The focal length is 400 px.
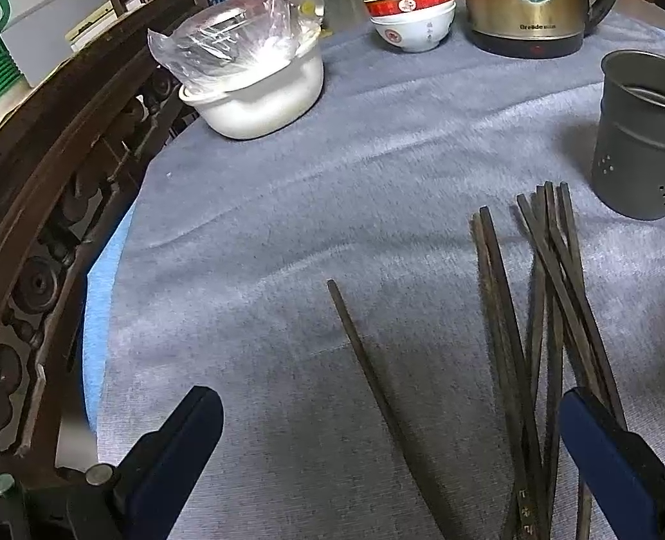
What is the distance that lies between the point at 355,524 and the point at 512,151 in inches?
11.76

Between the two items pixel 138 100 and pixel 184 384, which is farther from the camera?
pixel 138 100

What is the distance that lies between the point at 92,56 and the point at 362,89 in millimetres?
381

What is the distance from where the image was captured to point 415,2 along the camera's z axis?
38.3 cm

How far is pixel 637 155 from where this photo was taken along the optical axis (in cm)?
18.4

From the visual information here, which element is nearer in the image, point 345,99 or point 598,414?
point 598,414

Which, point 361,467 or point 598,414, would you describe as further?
point 361,467

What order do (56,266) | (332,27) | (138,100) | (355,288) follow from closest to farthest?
(355,288), (56,266), (138,100), (332,27)

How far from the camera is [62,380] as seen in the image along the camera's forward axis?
337 mm

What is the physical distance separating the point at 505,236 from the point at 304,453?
192 millimetres

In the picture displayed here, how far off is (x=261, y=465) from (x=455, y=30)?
1.890ft

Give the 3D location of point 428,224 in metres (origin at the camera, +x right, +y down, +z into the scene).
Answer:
(0.069, -0.033, 0.279)

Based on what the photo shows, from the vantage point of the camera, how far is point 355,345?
240 mm

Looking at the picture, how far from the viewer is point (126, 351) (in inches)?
12.11

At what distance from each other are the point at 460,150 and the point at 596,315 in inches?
7.23

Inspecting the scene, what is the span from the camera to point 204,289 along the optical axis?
31.5 centimetres

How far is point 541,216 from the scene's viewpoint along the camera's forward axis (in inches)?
9.50

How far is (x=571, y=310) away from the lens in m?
0.195

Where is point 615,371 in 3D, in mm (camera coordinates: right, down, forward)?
(155, 57, 172)

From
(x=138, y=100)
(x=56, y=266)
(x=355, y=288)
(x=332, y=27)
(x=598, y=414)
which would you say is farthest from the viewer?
(x=332, y=27)

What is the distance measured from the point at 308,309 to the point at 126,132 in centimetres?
43.6

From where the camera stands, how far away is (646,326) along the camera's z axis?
17.8 centimetres

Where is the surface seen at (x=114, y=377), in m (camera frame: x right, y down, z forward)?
(-0.192, 0.090, 0.296)
